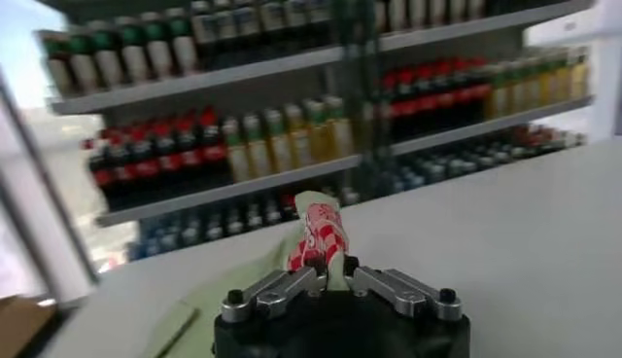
> Camera distance of the point at (497, 180), in m? Tell me briefly.
Close to 0.588 meters.
> Can you tell how far the point at (598, 130) is from the camera, in m? Tell me briefly.
1.271 meters from the camera.
> Find the distance between the point at (505, 51) and the camera. Use m. Answer in a sentence.
The point at (505, 51) sits about 1.449 meters away.
> Depth to the point at (470, 90), please. Use m. Answer in a sentence.
It's about 1.119 meters away.
